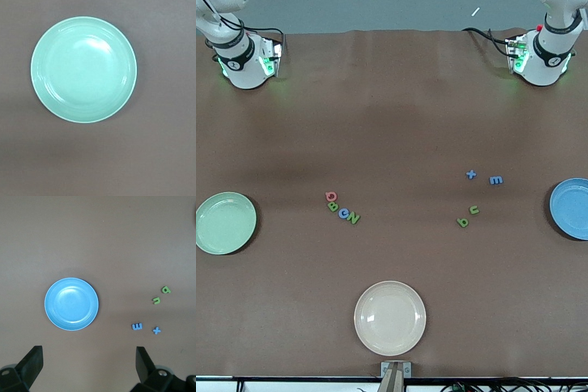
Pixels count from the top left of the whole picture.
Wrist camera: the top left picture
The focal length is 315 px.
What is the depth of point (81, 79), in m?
0.609
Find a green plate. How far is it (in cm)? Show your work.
Location: (83, 69)
Opposite edges: (59, 22), (107, 117)
Span in the image = √((107 − 59)² + (117 − 22)²) = 106 px
Actual span ≈ 19.9 cm
Depth = focal length × actual span / span in the image = 315 × 19.9 / 106 = 59.1 cm
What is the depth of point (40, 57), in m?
0.589
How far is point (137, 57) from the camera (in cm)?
60.4
